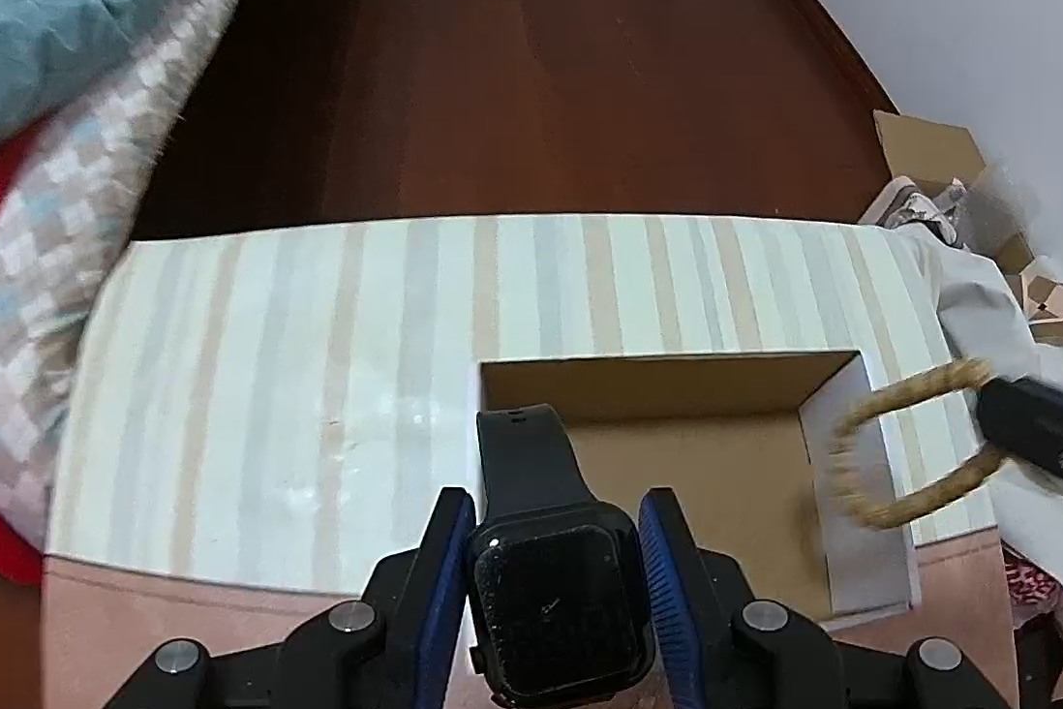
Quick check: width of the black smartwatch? About 1.2 in
